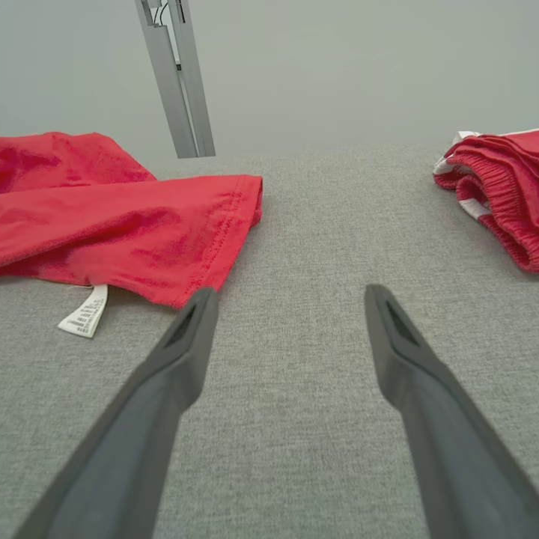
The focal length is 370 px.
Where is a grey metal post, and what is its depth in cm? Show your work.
Pixel: (169, 75)
Edge pixels: (157, 81), (200, 73)
Size in the image = sqrt((200 - 157)^2 + (81 - 73)^2) = 44 px
True size ≈ 7.6 cm
Distance from the camera = focal length * true size / size in the image = 370 * 7.6 / 44 = 63.9 cm
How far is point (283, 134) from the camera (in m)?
0.68
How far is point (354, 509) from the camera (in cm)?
13.4
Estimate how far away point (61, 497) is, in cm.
5.4
